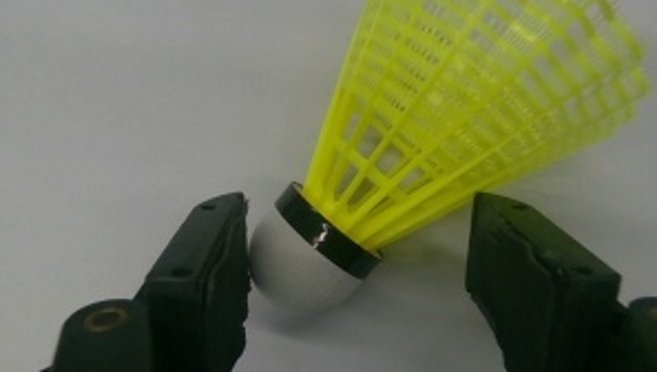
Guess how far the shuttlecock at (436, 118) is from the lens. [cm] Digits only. 8.6
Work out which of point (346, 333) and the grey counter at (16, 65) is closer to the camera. point (346, 333)
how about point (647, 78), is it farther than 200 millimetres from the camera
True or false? false
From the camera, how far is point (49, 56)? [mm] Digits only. 144
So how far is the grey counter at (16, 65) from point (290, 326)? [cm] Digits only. 11.5
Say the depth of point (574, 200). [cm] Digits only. 11.9
